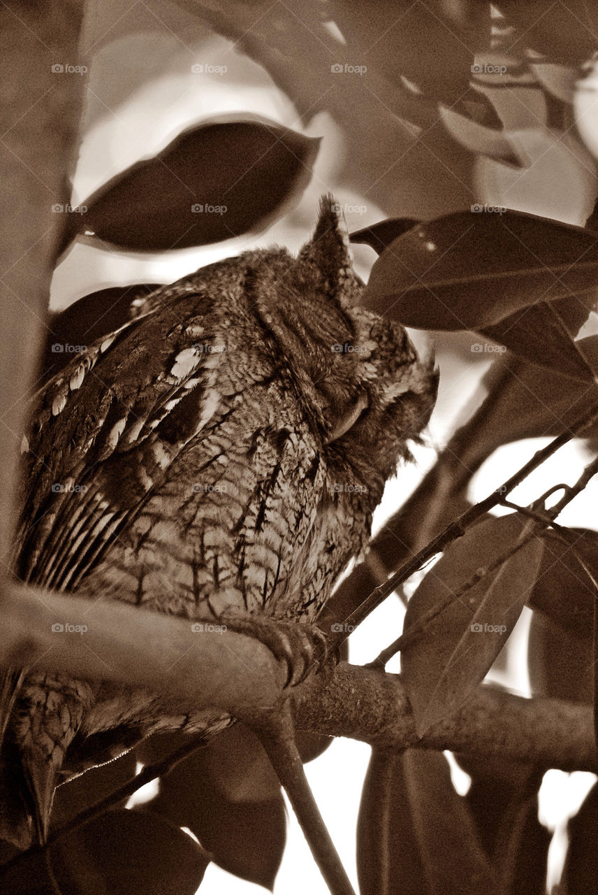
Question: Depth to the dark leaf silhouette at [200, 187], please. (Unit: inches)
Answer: Maybe 14.3in.

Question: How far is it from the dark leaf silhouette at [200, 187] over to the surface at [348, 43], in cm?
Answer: Around 6.8cm.

